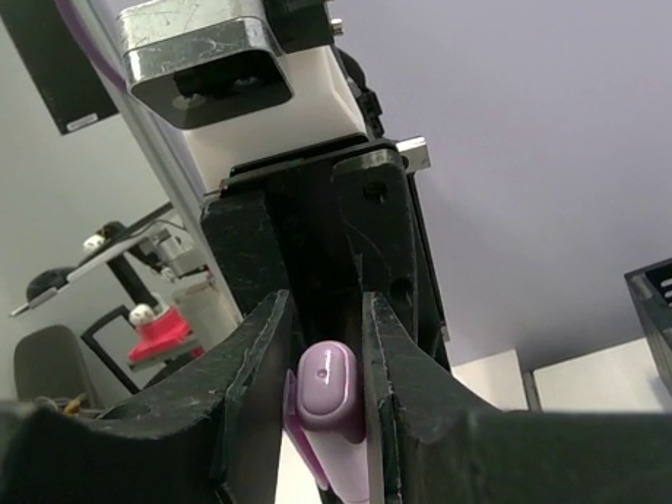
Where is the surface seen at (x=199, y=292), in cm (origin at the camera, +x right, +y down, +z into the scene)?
(-26.7, 7.9, 113.3)

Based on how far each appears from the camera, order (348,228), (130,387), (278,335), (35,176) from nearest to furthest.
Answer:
(278,335) → (348,228) → (130,387) → (35,176)

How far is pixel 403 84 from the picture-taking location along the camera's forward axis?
0.669 metres

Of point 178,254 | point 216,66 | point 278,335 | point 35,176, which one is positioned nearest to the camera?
point 278,335

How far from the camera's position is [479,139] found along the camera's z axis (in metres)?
0.678

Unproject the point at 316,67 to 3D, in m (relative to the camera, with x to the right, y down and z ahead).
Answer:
(-0.006, -0.059, 0.182)

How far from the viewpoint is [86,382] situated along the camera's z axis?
261.2 cm

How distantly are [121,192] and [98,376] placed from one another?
91.2 cm

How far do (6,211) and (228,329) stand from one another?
185.7cm

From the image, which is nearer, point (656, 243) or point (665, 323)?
point (665, 323)

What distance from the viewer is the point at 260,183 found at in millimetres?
187

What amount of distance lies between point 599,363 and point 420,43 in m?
0.428

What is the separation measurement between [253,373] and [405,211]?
0.303ft

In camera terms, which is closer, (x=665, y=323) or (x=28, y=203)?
(x=665, y=323)

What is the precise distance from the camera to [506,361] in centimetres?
75.0

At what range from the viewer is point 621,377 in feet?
2.066

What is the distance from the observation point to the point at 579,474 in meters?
0.032

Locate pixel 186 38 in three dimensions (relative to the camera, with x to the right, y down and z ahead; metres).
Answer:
(-0.040, -0.057, 0.153)

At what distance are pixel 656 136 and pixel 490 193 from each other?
0.649 feet

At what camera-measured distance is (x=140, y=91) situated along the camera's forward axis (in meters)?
0.159

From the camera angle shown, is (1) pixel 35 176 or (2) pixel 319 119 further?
(1) pixel 35 176

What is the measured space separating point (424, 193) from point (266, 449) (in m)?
0.624

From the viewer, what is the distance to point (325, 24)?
0.169 m
